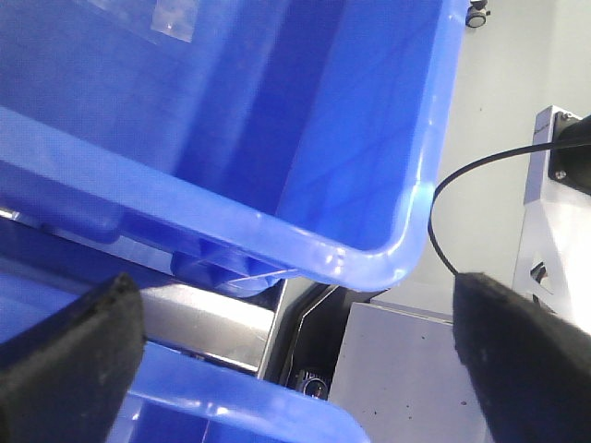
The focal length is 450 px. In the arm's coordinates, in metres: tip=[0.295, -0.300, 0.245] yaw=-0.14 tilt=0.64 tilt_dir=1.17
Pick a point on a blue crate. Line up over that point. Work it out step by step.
Blue crate: pixel (255, 142)
Spot straight below the gripper: (226, 326)
Error right in the image ≈ 0.014 m
Error up in the image ≈ 0.142 m
Image right, in the arm's axes = (cos(yaw), sin(yaw)) = (cos(-0.14), sin(-0.14)) = (0.990, -0.140)
Image up, in the arm's axes = (-sin(yaw), cos(yaw)) = (0.140, 0.990)
Move = error right × image right + error up × image up = 0.014 × (0.990, -0.140) + 0.142 × (0.140, 0.990) = (0.034, 0.139) m
Target = tip + move = (0.295, -0.300) + (0.034, 0.139) = (0.329, -0.161) m
Distance to move = √(0.034² + 0.139²) = 0.143 m
Lined up already (within 0.02 m)? 0.143 ≥ 0.02, so no
